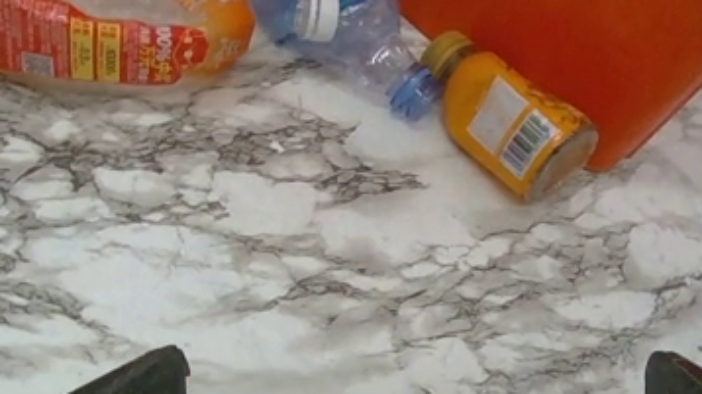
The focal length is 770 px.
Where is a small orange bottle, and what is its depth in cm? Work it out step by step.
Position in the image: (528, 136)
Edges: (435, 78), (573, 171)
Size in the image = sqrt((573 - 435)^2 + (171 - 78)^2) = 166 px
Actual size: about 10.5 cm
Depth = focal length * actual size / size in the image = 770 * 10.5 / 166 = 48.7 cm
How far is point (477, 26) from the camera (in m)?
0.505
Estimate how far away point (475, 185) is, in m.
0.486
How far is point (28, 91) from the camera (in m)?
0.401
